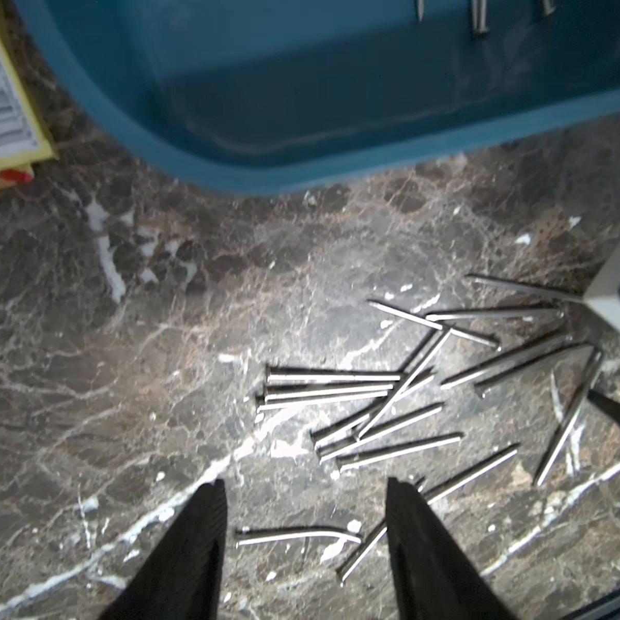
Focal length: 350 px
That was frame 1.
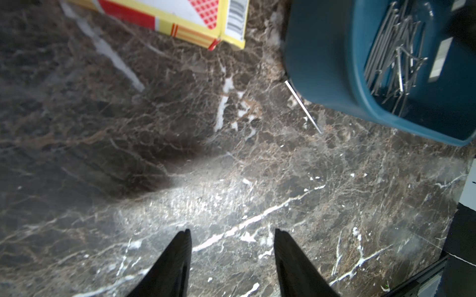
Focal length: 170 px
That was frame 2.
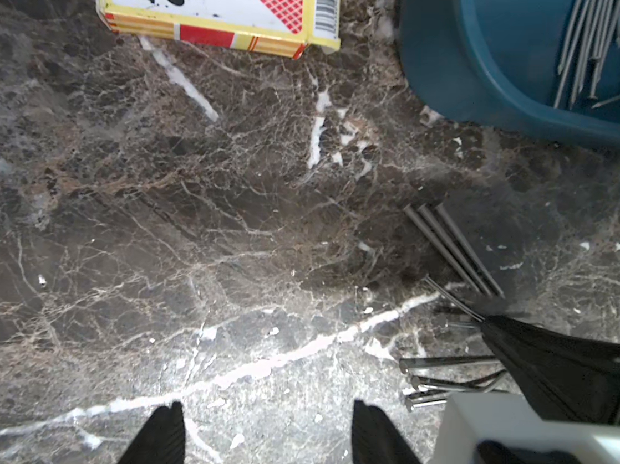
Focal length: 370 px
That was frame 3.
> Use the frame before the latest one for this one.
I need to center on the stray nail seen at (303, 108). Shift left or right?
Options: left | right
right
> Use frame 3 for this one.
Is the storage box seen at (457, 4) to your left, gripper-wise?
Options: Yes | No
No
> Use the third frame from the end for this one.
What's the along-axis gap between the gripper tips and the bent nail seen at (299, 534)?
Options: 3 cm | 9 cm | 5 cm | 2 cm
5 cm
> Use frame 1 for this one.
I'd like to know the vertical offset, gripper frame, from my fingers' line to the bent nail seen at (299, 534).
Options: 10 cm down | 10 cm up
10 cm down
